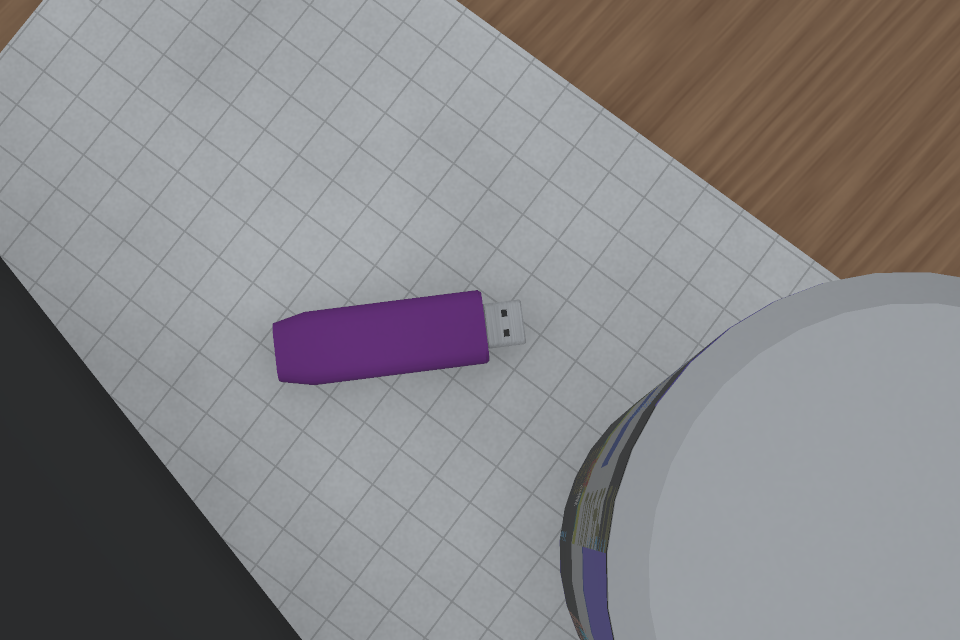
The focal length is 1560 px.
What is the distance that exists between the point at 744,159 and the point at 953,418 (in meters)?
0.136

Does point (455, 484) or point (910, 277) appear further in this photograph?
point (455, 484)

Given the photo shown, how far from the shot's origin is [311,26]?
29.6 centimetres

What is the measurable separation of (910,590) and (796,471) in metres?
0.017

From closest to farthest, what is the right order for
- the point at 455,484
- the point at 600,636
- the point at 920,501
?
the point at 920,501
the point at 600,636
the point at 455,484

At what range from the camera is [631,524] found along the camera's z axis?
0.541 ft

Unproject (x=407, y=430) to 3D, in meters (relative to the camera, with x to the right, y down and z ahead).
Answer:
(-0.013, 0.020, 0.286)

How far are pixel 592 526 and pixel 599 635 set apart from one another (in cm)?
1.4

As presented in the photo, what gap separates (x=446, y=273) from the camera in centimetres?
29.0

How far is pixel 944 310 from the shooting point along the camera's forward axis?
0.543ft

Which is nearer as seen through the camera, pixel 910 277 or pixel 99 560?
pixel 910 277

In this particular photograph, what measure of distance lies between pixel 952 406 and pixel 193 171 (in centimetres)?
16.9

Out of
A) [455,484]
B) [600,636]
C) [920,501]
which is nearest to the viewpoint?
[920,501]

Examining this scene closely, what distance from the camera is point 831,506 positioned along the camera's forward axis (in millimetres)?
163

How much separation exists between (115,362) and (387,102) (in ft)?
0.230

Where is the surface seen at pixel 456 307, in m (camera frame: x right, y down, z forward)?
(-0.004, -0.002, 0.281)

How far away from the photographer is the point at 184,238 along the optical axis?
0.291m

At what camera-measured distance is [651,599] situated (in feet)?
0.531

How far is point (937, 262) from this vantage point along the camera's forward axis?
0.957ft

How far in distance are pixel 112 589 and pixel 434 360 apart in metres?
0.105

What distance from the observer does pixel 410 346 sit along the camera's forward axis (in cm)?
28.0

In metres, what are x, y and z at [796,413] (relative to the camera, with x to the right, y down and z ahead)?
(0.033, 0.010, 0.164)
